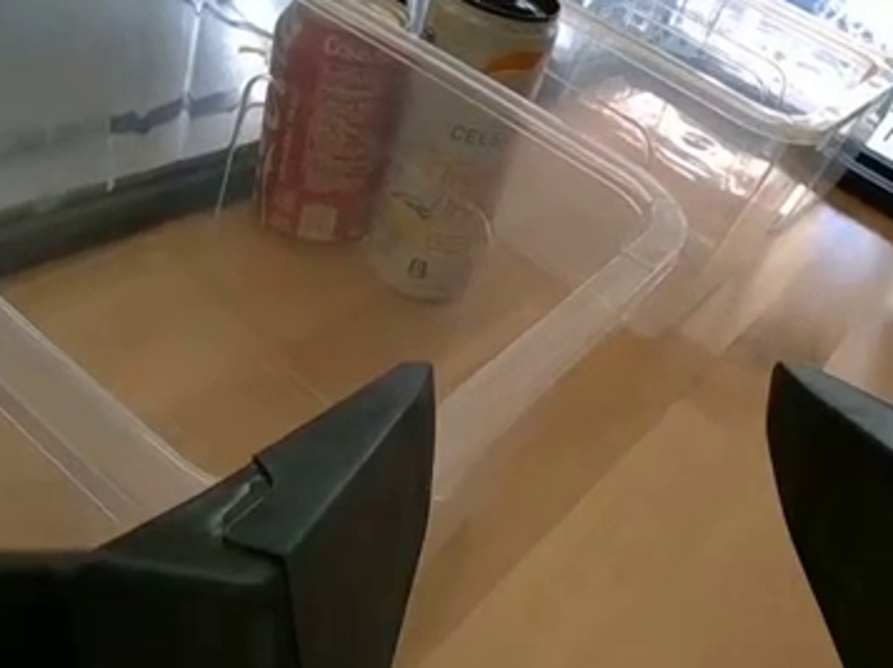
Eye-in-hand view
Must the jaws be moved left so they line up with the pale can at (x=454, y=128)?
[a] No [b] Yes
[b] Yes
What's the distance to the pale can at (x=454, y=128) from the camera position?
[a] 138 cm [b] 15 cm [c] 32 cm [d] 66 cm
[c] 32 cm
I need the distance between the fingertips and the red can at (x=328, y=116).
[a] 121 cm [b] 248 cm [c] 29 cm [d] 59 cm
[c] 29 cm
